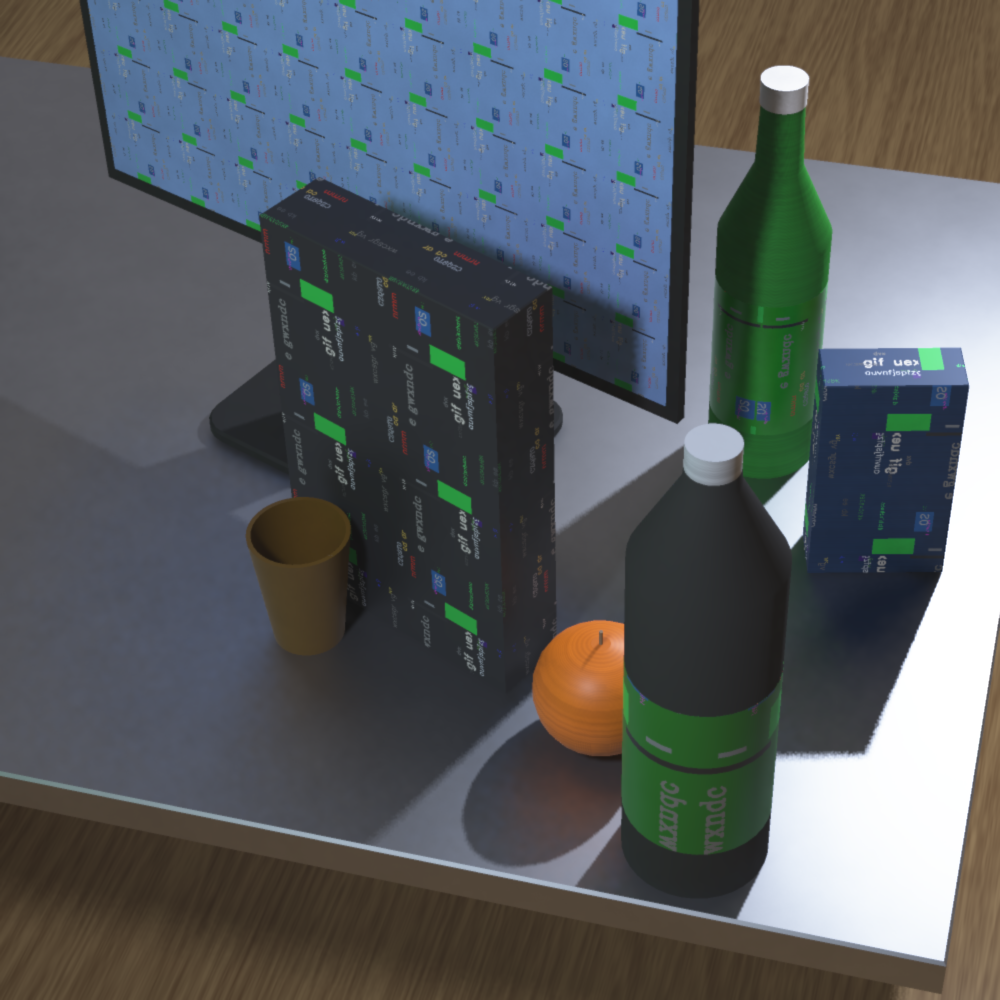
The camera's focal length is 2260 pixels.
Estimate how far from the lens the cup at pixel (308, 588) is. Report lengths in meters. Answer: 1.42
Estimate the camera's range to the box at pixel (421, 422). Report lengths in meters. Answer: 1.34
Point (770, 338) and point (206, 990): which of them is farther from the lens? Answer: point (206, 990)
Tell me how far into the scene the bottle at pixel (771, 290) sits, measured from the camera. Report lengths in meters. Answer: 1.48
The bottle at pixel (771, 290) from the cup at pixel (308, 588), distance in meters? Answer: 0.36
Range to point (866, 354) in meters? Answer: 1.43
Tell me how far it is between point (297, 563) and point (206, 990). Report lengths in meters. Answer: 0.73
